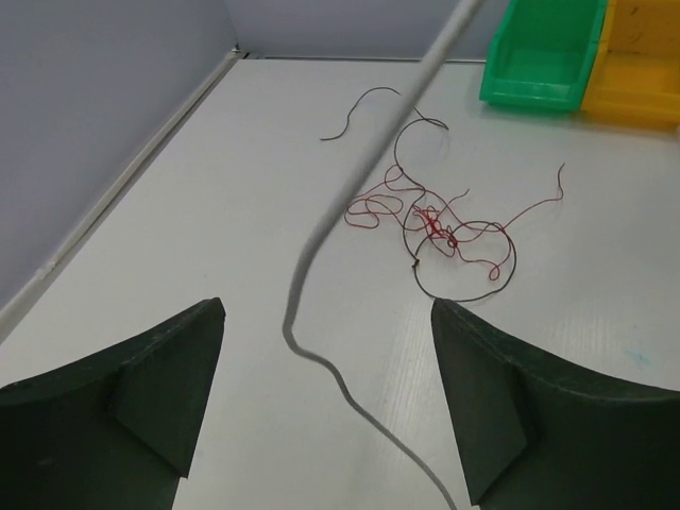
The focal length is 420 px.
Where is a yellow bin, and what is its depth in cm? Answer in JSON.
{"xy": [648, 73], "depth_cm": 56.0}
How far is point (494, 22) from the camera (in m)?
0.642
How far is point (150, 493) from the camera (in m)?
0.095
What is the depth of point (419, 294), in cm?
41.3
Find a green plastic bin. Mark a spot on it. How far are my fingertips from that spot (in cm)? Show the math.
Where the fingertips would meet: pixel (326, 306), depth ≈ 14.9 cm
Green plastic bin: pixel (544, 45), depth ≈ 61.5 cm
Forward = object depth - fingertip depth = 61.5 - 14.9 = 46.6 cm
Right of the fingertips ≈ 30.7 cm
Down from the fingertips ≈ -33.9 cm
Total distance = sqrt(forward^2 + right^2 + down^2) = sqrt(46.6^2 + 30.7^2 + (-33.9)^2) = 65.3 cm
